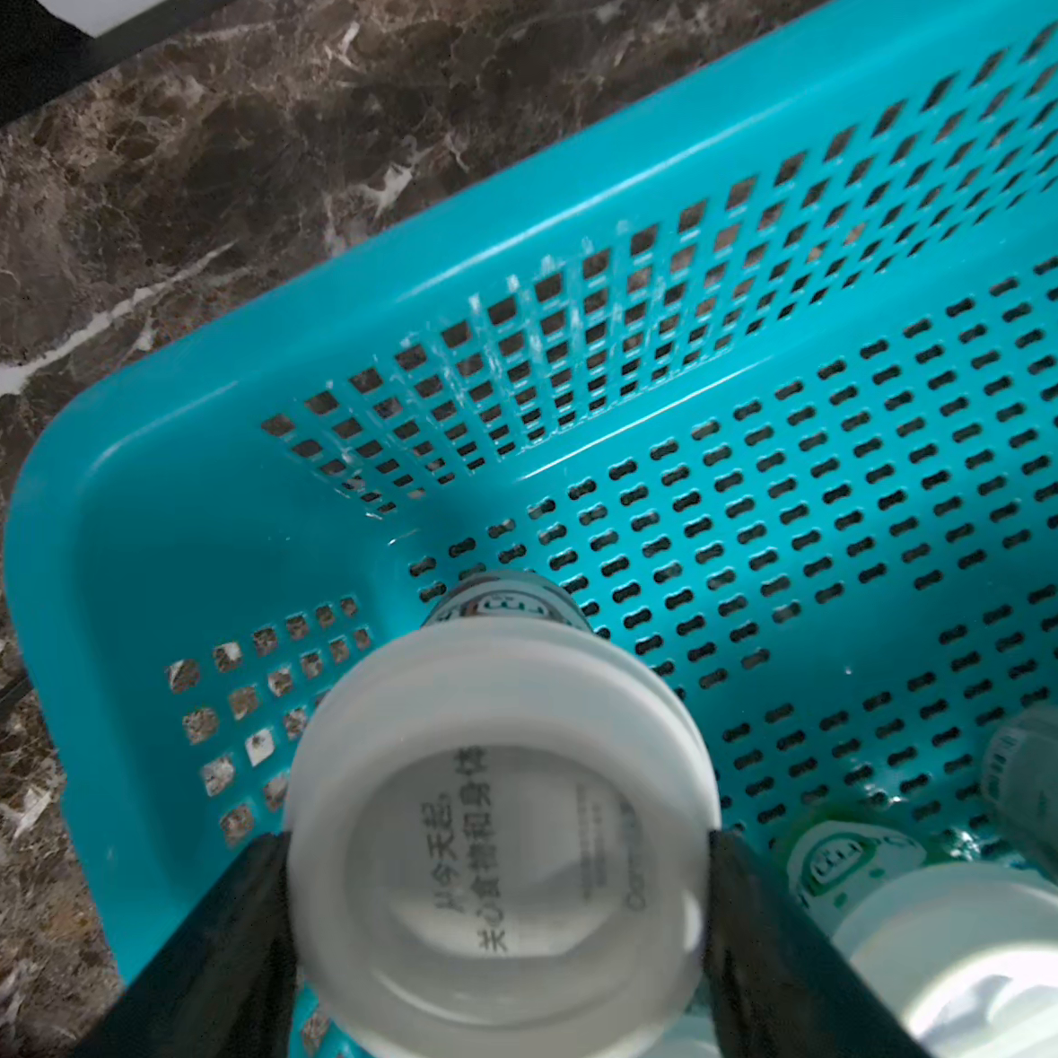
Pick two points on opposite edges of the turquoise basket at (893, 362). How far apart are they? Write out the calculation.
Physical span ≈ 19.9 cm
Opposite edges: (664, 92), (774, 838)
Span in pixels = √((774 − 664)² + (838 − 92)²) = 754 px
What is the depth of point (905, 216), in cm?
15.9
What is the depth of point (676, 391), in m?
0.197
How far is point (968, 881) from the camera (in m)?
0.127
